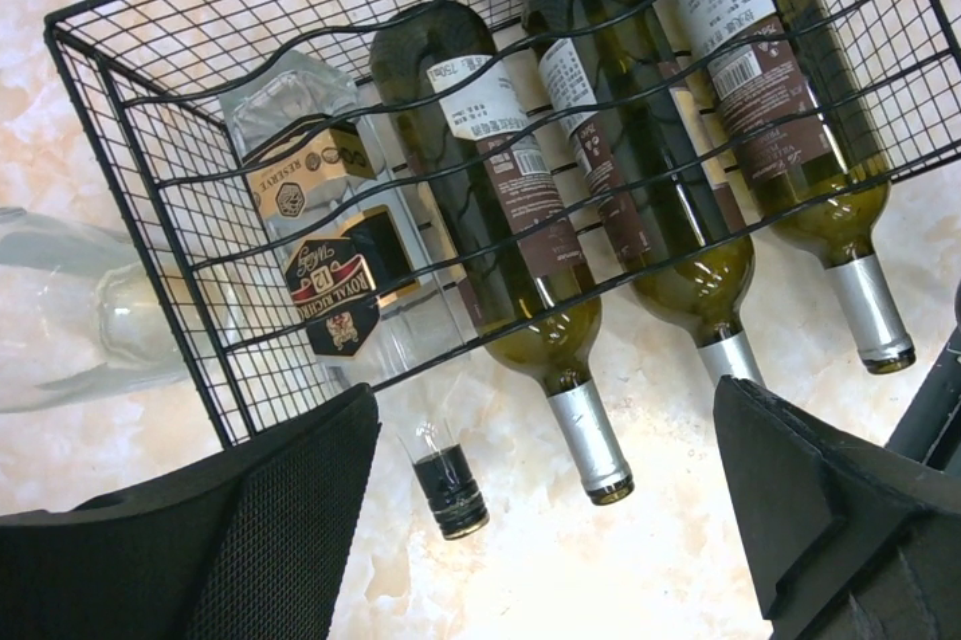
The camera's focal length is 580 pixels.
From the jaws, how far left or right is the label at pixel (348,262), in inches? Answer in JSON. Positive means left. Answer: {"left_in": 4.2}
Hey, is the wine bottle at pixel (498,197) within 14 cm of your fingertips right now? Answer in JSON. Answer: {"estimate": false}
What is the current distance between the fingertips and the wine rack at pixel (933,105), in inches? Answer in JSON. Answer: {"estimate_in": 15.5}
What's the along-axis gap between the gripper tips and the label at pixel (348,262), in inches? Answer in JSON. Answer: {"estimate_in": 5.3}
